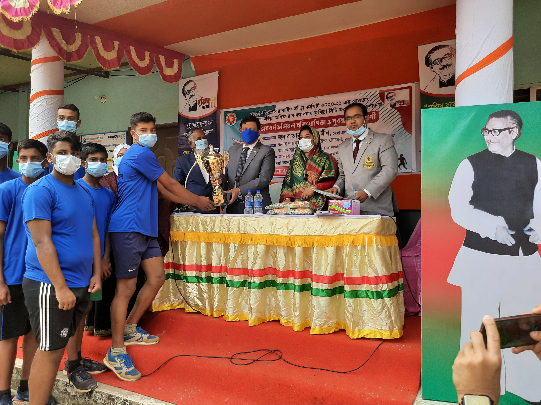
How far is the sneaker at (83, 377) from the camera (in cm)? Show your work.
Edge pixels: (76, 368), (93, 389)
Actual size across the line of sight ≈ 17.1 cm
Size in the image = √((93 − 76)² + (389 − 368)²) = 27 px
Focal length ≈ 390 px
Depth = focal length × actual size ÷ size in the image = 390 × 17.1 ÷ 27 = 247.0 cm
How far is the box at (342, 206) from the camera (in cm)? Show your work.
Edge pixels: (328, 206), (360, 207)
Actual size across the line of sight ≈ 21.7 cm
Size in the image = √((360 − 328)² + (207 − 206)²) = 32 px
Depth = focal length × actual size ÷ size in the image = 390 × 21.7 ÷ 32 = 264.5 cm
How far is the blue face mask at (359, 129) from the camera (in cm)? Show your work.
Edge pixels: (347, 132), (365, 124)
Actual size across the line of sight ≈ 14.3 cm
Size in the image = √((365 − 347)² + (132 − 124)²) = 20 px
Depth = focal length × actual size ÷ size in the image = 390 × 14.3 ÷ 20 = 278.9 cm
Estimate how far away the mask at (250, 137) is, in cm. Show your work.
Edge pixels: (241, 135), (259, 135)
Actual size across the line of sight ≈ 15.4 cm
Size in the image = 259 − 241 = 18 px
Depth = focal length × actual size ÷ size in the image = 390 × 15.4 ÷ 18 = 333.7 cm
